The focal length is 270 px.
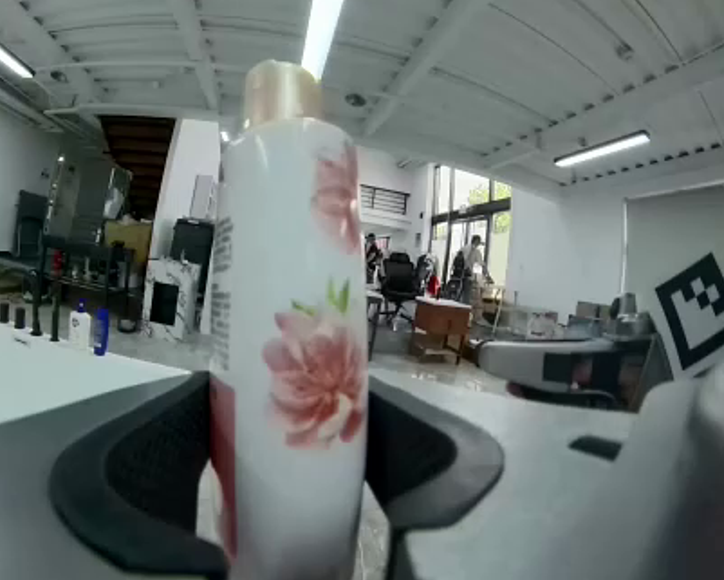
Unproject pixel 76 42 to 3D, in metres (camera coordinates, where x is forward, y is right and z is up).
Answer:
(0.974, -2.559, 2.351)

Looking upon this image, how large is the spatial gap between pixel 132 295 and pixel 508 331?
5991 mm

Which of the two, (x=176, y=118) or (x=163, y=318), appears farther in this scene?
(x=176, y=118)

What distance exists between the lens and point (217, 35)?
148.1 centimetres

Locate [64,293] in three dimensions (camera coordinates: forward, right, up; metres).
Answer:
(2.097, -3.573, -0.214)

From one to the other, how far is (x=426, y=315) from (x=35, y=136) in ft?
21.367

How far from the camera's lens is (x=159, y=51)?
4.916ft

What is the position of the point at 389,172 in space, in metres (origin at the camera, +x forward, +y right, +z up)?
(7.199, 0.850, 3.169)

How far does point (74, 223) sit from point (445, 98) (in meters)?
4.797

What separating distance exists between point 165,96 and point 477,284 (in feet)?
19.923

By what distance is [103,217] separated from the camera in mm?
2360

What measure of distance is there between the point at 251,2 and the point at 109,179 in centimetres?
288.5

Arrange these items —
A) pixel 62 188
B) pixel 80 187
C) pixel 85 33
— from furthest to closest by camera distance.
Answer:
pixel 62 188 > pixel 80 187 > pixel 85 33

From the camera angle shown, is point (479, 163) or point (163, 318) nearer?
point (163, 318)

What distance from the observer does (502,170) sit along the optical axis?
154.59 inches

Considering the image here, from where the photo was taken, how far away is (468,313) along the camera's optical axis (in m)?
3.778

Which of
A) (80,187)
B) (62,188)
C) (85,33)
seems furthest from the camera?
(62,188)

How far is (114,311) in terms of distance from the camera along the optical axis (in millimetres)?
2365

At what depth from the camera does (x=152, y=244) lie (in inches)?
103.30

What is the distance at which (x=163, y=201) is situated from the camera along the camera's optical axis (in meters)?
2.616

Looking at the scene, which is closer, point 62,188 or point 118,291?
point 118,291

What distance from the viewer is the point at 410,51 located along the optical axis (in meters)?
1.844

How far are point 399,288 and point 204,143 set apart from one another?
4.089 m
